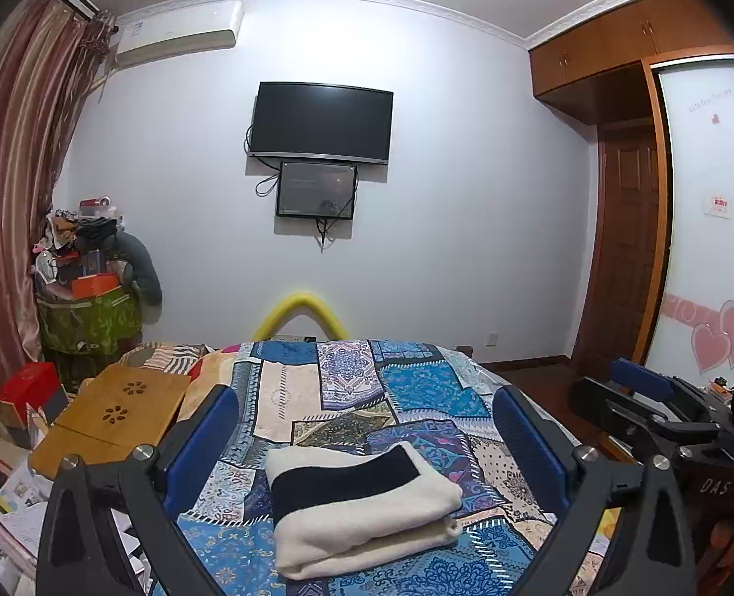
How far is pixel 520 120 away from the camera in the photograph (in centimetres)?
167.7

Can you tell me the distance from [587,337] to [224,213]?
2.73 metres

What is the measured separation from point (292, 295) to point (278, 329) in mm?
216

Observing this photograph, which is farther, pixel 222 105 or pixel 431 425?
pixel 222 105

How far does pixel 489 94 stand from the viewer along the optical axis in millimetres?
1592

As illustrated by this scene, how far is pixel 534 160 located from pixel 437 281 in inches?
45.07

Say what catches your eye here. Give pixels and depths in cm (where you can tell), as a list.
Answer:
- wooden lap table (115,413): 55.2 cm
- yellow foam tube (301,300): 166.5 cm
- patchwork bedspread (429,383): 85.1 cm
- wooden door (628,248)

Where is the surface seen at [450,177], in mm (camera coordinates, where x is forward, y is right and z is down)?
(1689, 501, -724)

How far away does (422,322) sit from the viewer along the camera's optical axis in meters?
1.89

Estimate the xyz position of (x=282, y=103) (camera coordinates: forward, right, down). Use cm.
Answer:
(133.9, -44.2, -102.8)

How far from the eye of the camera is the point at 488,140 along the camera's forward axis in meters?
1.67

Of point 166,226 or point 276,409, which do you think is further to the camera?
point 166,226

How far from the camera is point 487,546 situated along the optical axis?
269 millimetres

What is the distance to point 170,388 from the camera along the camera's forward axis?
72.9 centimetres

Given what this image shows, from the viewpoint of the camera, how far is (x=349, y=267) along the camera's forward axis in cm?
170.6

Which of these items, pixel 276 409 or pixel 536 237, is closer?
pixel 276 409

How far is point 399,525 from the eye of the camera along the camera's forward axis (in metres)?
0.26

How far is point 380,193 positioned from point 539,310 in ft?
4.87
